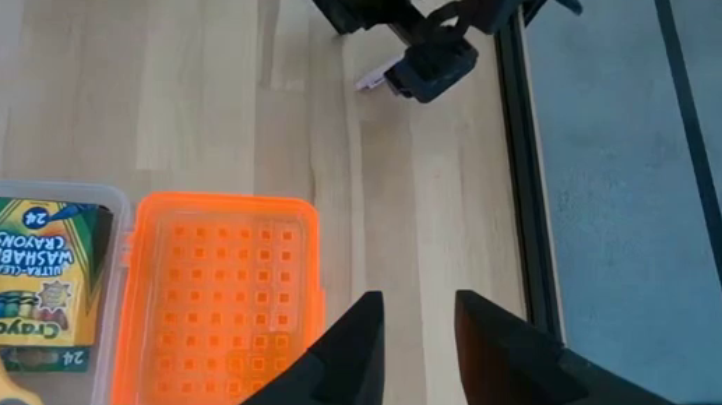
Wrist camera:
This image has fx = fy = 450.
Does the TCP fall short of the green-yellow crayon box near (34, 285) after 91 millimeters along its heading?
Yes
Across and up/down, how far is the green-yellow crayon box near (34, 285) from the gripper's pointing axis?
Left by 23 centimeters / down by 7 centimeters
